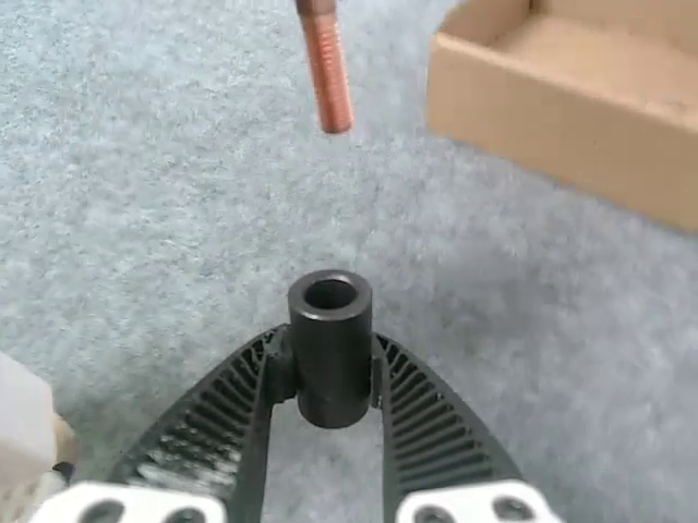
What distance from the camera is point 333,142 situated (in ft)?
1.15

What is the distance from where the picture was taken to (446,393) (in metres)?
0.10

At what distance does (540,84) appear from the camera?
10.95 inches

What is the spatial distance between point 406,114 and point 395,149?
3.8 cm

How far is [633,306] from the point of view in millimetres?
265

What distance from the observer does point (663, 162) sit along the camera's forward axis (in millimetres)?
266

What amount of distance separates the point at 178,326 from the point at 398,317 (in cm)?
12.0

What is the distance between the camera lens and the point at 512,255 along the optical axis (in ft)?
0.94

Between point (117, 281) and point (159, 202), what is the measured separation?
0.209ft

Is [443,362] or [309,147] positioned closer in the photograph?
[443,362]

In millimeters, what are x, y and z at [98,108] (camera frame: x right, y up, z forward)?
(-203, 120, 384)

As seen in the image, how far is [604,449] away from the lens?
0.22 metres

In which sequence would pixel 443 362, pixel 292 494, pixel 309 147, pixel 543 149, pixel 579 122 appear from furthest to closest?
pixel 309 147 > pixel 543 149 > pixel 579 122 > pixel 443 362 > pixel 292 494

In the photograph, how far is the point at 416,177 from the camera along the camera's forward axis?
32.6 cm

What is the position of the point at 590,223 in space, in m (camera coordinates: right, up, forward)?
(0.139, 0.023, 0.298)

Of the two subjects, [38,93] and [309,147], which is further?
[38,93]

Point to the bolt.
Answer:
(328, 77)

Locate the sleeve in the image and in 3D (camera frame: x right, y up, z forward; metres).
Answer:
[328,344], at (-0.007, -0.019, 0.112)

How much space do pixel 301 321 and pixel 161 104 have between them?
334 millimetres
